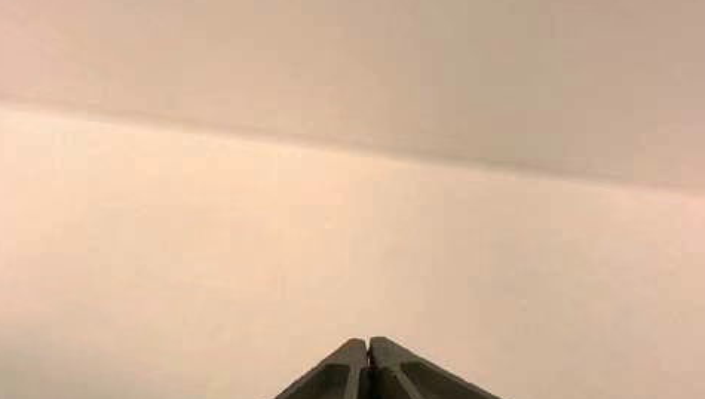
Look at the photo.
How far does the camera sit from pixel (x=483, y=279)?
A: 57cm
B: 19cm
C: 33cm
A
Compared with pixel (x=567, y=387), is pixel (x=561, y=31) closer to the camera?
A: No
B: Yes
A
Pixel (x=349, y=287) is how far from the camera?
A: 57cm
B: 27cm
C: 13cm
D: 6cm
A
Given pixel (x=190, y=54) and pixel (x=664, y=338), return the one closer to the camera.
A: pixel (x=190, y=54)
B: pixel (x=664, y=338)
B
